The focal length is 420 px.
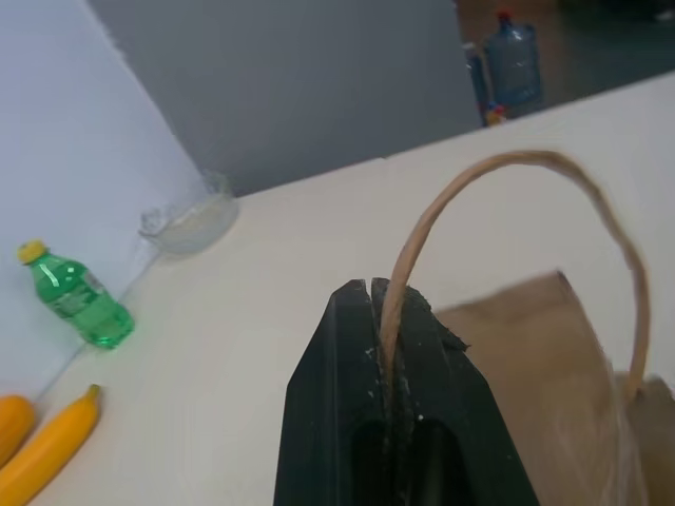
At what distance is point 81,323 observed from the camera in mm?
514

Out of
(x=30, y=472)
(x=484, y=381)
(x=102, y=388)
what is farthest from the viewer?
(x=102, y=388)

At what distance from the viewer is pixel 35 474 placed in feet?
1.263

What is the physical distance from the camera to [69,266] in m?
0.499

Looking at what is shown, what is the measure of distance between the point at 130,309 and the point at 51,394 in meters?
0.143

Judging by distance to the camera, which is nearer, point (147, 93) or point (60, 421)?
point (60, 421)

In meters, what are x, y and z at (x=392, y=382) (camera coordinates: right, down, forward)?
(0.008, 0.019, 0.065)

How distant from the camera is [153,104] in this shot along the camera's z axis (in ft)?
2.524

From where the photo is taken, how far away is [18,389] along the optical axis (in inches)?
19.41

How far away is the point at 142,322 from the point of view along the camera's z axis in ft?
1.859

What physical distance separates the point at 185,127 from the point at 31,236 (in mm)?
350

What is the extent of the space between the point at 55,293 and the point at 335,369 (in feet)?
1.760

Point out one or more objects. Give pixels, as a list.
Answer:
- string handle (595,198)

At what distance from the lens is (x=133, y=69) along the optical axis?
2.407ft

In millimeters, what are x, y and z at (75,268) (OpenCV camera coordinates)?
(-317, 13, 502)

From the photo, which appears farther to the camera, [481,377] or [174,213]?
[174,213]

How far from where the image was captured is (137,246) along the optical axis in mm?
689
